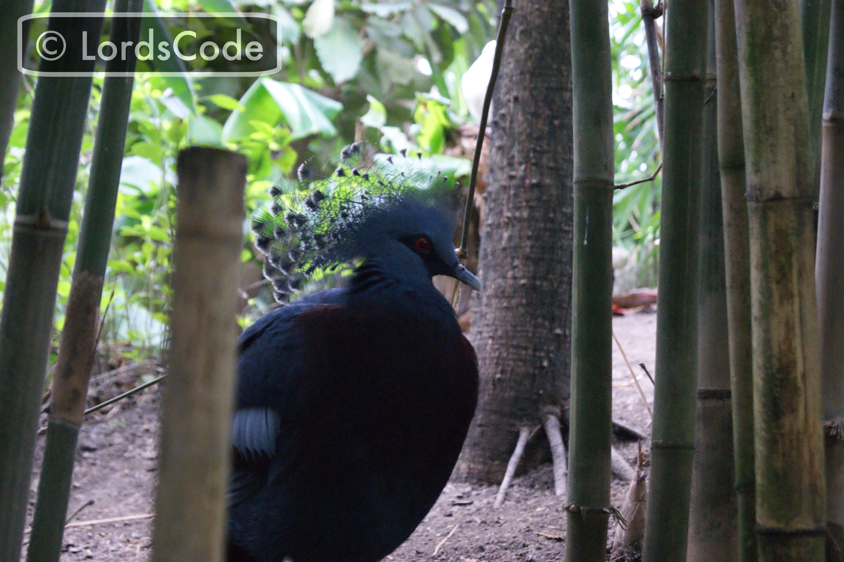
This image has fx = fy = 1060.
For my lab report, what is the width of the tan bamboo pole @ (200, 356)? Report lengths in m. 0.05 m
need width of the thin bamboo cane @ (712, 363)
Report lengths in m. 0.03 m
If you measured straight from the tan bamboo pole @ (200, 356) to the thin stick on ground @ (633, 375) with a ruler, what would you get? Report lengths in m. 0.86 m
